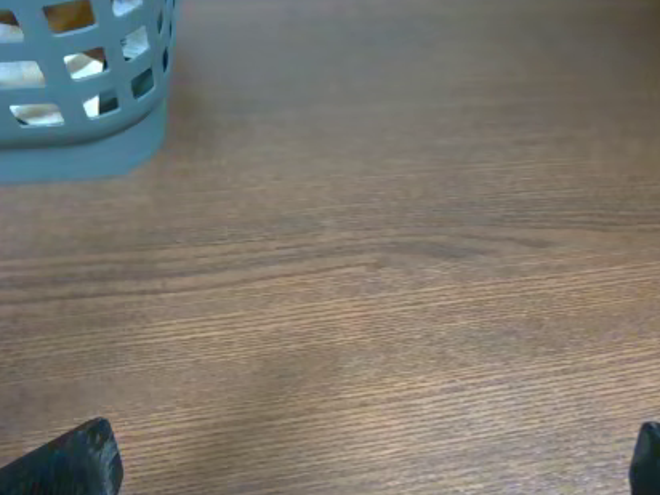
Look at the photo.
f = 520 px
Give the lateral move that would center the gripper on the container at pixel (29, 138). I need it in inches.
Answer:
Left: 7.0 inches
Find the depth of the container at pixel (29, 138). I need it in inches.
Answer:
~10.3 inches
